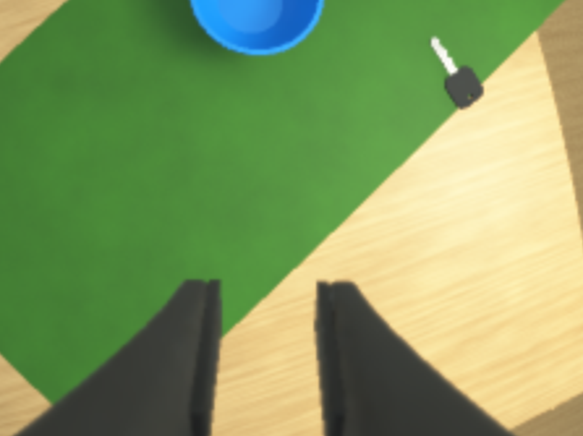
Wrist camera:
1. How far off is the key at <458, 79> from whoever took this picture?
approximately 415 mm
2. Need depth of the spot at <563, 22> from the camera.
approximately 1492 mm
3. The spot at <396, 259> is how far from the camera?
approximately 418 mm
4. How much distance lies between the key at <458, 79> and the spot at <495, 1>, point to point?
approximately 74 mm
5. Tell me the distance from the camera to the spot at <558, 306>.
approximately 453 mm
